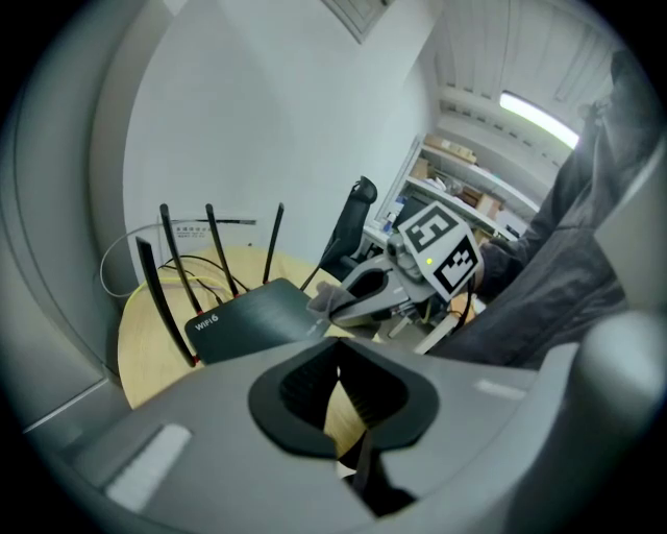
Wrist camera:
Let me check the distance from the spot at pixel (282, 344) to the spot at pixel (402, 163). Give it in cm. Approximately 170.8 cm
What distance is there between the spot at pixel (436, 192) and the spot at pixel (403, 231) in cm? Approximately 172.7 cm
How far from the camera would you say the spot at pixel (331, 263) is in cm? Approximately 111.8 cm
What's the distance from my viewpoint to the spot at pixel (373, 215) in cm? Approximately 152.7 cm
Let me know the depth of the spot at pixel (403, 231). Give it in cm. Approximately 18.5 cm
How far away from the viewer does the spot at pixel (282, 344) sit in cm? Approximately 24.2 cm
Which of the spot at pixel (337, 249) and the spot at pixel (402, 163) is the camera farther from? The spot at pixel (402, 163)
